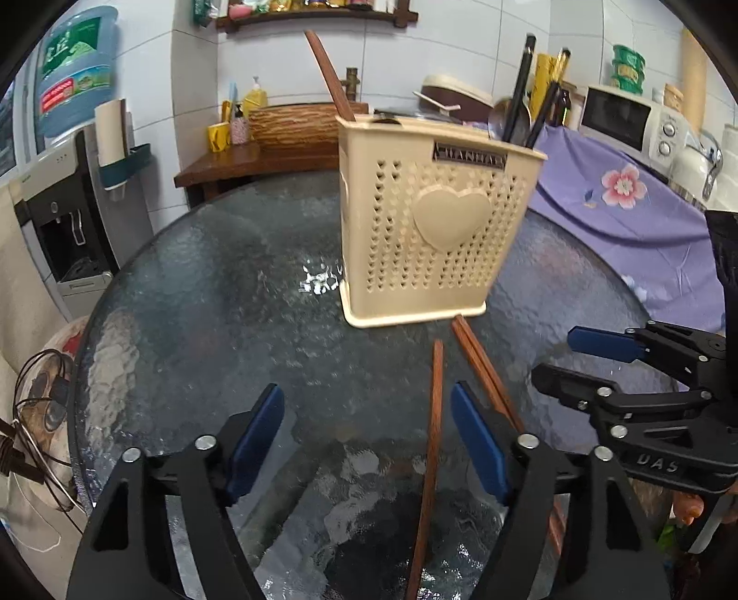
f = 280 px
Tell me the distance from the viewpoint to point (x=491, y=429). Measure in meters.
The estimated depth of point (x=491, y=429) from the camera is 0.079 meters.
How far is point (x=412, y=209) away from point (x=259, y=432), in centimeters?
Going straight from point (x=412, y=209) to point (x=259, y=432) covers 14.6 centimeters.
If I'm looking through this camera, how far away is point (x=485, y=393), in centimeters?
In camera coordinates, point (x=485, y=393) has a depth of 19.2 centimeters.
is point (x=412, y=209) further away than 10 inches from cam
Nope
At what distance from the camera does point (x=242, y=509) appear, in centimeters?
The distance between the lens and point (x=242, y=509) is 12.3 centimeters.
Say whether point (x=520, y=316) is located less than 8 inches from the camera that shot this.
Nope
